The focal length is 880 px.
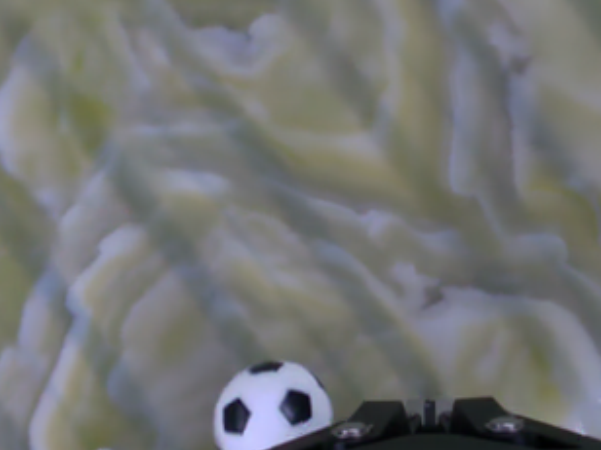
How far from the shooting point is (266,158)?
296 mm

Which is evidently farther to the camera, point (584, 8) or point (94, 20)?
point (94, 20)

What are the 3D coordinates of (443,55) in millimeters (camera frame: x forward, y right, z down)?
(286, 47, -56)

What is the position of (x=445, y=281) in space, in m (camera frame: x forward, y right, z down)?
(0.288, 0.048, 0.019)

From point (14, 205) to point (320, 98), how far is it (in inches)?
4.20

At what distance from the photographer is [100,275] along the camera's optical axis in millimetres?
305

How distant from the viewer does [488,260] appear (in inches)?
11.24

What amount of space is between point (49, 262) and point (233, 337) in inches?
2.57

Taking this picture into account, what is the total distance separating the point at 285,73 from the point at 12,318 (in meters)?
0.121

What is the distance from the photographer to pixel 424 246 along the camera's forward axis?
0.947ft

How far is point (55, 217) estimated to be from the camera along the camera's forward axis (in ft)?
1.007

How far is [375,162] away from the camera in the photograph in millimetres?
291

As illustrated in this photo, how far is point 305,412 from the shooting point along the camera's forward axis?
0.266 metres

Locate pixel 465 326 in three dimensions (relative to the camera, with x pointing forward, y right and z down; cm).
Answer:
(28.7, 5.4, 3.4)

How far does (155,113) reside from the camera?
0.302 m

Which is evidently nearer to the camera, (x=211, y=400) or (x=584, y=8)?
(x=584, y=8)

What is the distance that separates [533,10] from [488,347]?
113 millimetres

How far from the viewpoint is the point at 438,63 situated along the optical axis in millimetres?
287

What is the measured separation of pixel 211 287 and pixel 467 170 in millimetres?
93

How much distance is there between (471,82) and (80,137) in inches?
5.13
